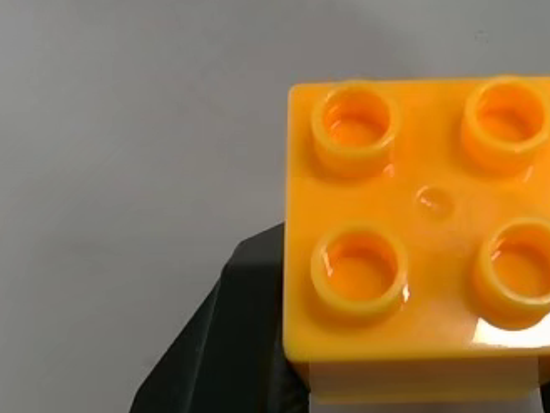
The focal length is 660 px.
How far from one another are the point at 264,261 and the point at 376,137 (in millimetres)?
20

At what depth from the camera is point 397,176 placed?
0.07m

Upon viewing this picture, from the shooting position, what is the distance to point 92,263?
12.2cm

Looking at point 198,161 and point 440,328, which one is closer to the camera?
point 440,328

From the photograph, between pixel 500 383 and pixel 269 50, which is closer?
pixel 500 383

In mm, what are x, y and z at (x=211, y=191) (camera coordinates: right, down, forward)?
(-11, -3, 124)

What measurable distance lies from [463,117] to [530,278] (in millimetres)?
20

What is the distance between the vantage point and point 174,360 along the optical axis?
7.0cm

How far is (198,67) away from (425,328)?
0.279 feet

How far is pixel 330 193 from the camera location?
0.07 m

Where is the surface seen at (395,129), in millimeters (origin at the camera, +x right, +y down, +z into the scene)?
(14, -9, 73)

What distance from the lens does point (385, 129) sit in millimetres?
76

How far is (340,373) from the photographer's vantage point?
0.07 meters

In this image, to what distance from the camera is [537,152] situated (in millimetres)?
71

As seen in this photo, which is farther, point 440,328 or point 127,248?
point 127,248

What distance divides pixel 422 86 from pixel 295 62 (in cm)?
5.7

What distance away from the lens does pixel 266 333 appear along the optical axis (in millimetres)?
69

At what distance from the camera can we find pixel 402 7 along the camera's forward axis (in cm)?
13.3

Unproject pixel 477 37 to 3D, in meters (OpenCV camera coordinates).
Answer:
(0.040, -0.034, 0.128)

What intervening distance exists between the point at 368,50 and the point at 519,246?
72 mm
